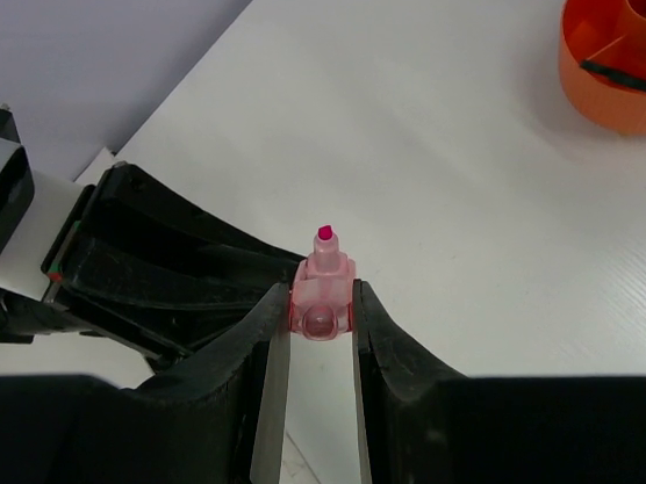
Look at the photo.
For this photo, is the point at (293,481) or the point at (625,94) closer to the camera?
The point at (625,94)
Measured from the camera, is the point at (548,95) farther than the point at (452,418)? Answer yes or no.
Yes
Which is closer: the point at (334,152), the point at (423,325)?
The point at (423,325)
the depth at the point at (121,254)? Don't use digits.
Two hundred eight millimetres
